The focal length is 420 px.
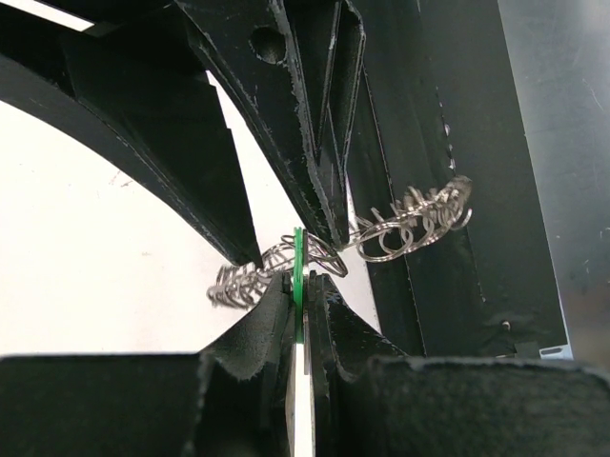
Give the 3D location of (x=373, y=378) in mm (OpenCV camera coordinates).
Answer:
(5, 12, 33)

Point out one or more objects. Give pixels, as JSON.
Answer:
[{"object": "green key", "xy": [297, 250]}, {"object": "keyring", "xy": [403, 221]}]

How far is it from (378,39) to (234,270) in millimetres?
266

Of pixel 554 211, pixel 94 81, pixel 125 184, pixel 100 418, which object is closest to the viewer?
pixel 100 418

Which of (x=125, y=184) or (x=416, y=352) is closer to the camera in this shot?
(x=416, y=352)

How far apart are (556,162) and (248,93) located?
0.359m

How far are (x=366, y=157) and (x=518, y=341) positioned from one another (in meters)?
0.222

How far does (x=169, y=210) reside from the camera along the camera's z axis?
437 mm

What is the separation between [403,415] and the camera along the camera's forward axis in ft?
0.101

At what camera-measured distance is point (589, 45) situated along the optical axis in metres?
0.360

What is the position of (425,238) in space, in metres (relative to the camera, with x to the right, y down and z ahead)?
(0.114, 0.009, 0.390)

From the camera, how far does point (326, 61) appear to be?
0.420 feet

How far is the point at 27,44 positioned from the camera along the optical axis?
0.318 ft

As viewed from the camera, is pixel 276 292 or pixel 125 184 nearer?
pixel 276 292

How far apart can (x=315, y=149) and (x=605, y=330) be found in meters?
0.378

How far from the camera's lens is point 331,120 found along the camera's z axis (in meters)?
0.141

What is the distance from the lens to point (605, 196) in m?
0.361

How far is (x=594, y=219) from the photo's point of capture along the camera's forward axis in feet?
1.192
